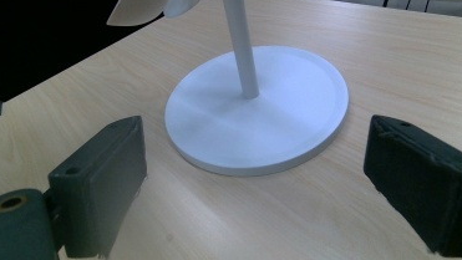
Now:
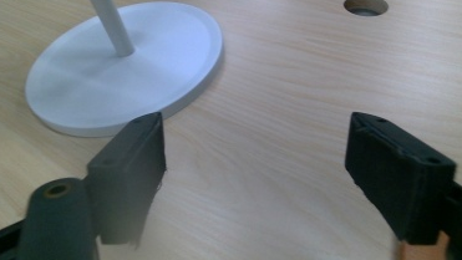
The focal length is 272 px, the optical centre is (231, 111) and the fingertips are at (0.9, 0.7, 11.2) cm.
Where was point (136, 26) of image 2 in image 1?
[259, 69]
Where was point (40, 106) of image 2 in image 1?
[178, 138]
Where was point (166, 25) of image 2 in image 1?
[287, 70]
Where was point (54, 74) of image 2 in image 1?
[187, 108]
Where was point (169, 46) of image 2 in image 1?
[294, 92]
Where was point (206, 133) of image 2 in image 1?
[340, 188]
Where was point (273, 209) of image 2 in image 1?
out of view
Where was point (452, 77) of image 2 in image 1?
out of view
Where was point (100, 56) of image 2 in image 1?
[228, 95]
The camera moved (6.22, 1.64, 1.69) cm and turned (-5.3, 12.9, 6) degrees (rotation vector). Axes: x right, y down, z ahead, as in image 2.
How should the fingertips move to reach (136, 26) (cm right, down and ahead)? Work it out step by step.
Match in image 1: (259, 69)
Lens distortion: small
Without the rotation = (259, 69) rotated by (5.3, -12.9, -6) degrees = (191, 43)
Disparity in x = 191 - 136 = 55 px
Pixels from centre = 191 - 231 = -40 px
Depth = (focal length * move right - pixels from centre * move ahead) / disparity = (272 * 6.22 - (-40) * 1.69) / 55 = (1691.84 - (-67.6)) / 55 = 1759.44 / 55 = 32.0 cm
Right of the camera = (x - centre x) * depth / focal length = (136 - 231) * 32.0 / 272 = -11.2 cm
Down from the camera = (y - centre y) * depth / focal length = (26 - 111) * 32.0 / 272 = -10.0 cm
From the fingertips = (right, down, depth) - fingertips = (-11.2, -10.0, 32.0) - (0.9, 0.7, 11.2) = (-12.1, -10.7, 20.8) cm
Between the fingers? no
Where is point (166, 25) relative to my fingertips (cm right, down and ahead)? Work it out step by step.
Match in image 1: (287, 70)
Lens distortion: small
Without the rotation = (287, 70) rotated by (5.3, -12.9, -6) degrees = (220, 42)
Disparity in x = 220 - 166 = 54 px
Pixels from centre = 220 - 231 = -11 px
Depth = (focal length * move right - pixels from centre * move ahead) / disparity = (272 * 6.22 - (-11) * 1.69) / 54 = (1691.84 - (-18.59)) / 54 = 1710.43 / 54 = 31.7 cm
Right of the camera = (x - centre x) * depth / focal length = (166 - 231) * 31.7 / 272 = -7.6 cm
Down from the camera = (y - centre y) * depth / focal length = (25 - 111) * 31.7 / 272 = -10.0 cm
From the fingertips = (right, down, depth) - fingertips = (-7.6, -10.0, 31.7) - (0.9, 0.7, 11.2) = (-8.5, -10.7, 20.5) cm
Between the fingers? no
